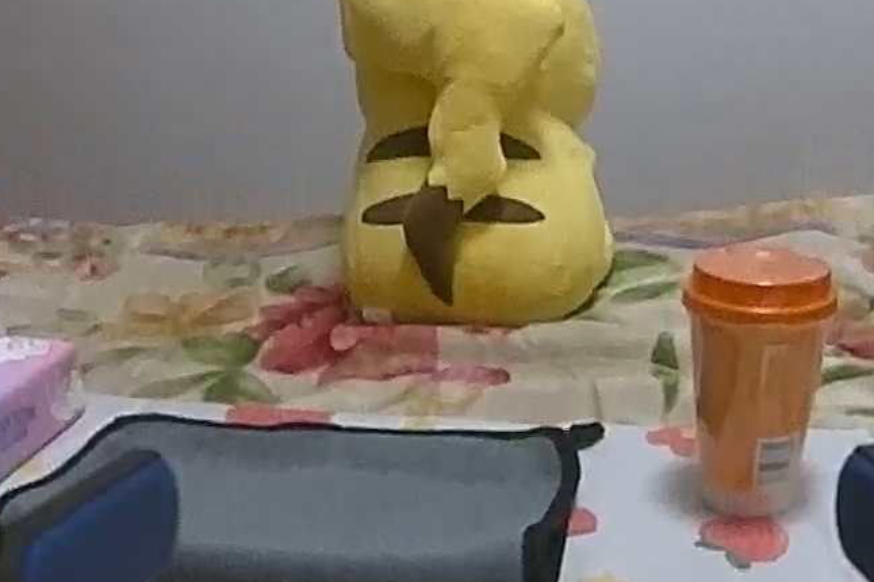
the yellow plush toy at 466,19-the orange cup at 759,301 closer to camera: The orange cup.
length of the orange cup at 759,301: 147 millimetres.
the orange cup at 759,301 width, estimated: 66 millimetres.
